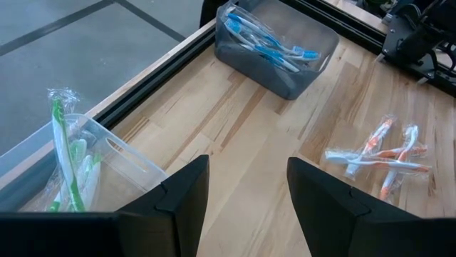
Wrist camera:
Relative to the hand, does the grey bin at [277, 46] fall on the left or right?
For the grey bin at [277, 46], it's right.
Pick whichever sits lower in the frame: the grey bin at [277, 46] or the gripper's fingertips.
The gripper's fingertips are lower in the frame.
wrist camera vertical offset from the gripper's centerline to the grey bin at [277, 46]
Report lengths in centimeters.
Roughly 5.5 centimetres up.
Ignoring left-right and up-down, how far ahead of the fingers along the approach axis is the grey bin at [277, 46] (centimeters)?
Roughly 35.0 centimetres.
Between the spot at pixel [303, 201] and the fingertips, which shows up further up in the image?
In the image, the fingertips appear further up.
